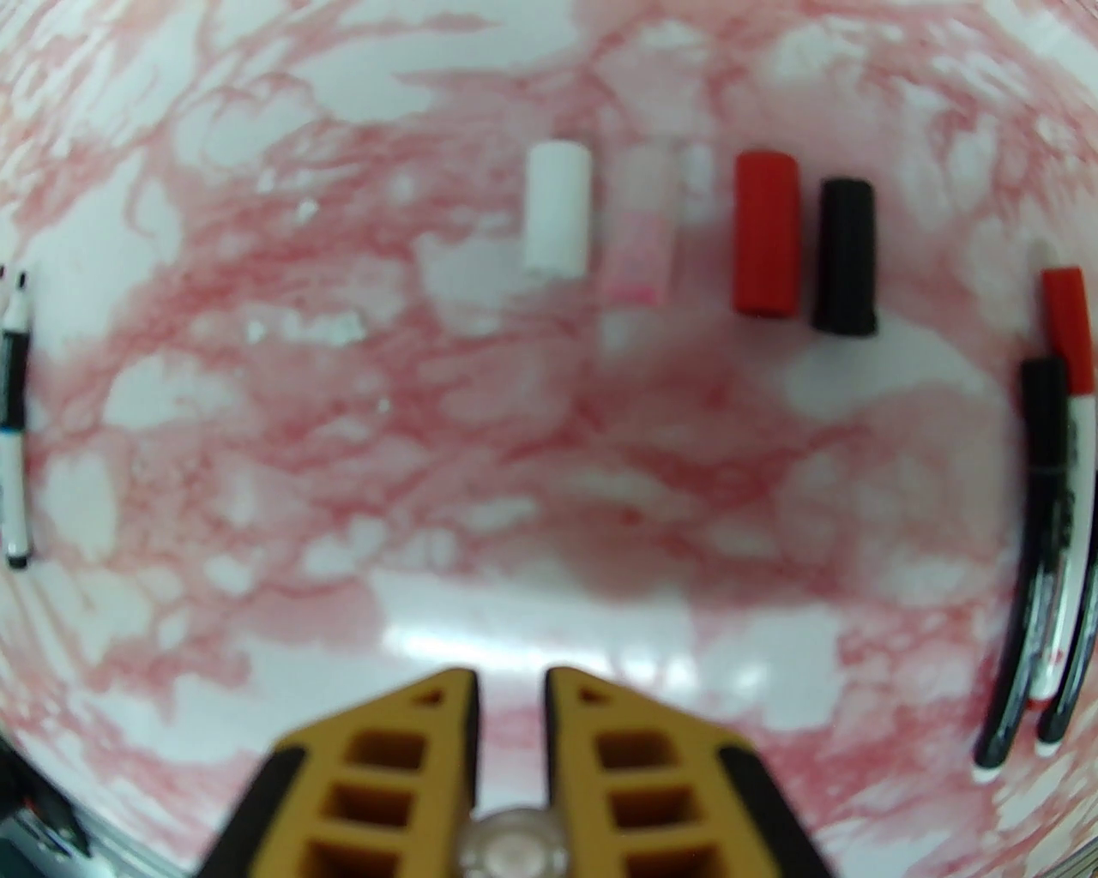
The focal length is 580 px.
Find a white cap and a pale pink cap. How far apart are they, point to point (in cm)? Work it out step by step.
White cap: pixel (558, 165), depth ≈ 12.1 cm
Pale pink cap: pixel (638, 261), depth ≈ 12.5 cm
Offset in the image plane ≈ 2.8 cm
Depth offset = 12.5 − 12.1 = 0.4 cm
Straight-line distance = √(offset in the image plane² + depth offset²) = √(2.8² + 0.4²) = 2.8 cm
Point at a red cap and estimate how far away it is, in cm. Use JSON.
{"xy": [768, 178], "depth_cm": 11.2}
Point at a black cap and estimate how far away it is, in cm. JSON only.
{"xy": [844, 281], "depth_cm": 11.1}
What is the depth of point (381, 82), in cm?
14.0
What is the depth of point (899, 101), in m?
0.114
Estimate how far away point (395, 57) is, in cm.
13.9
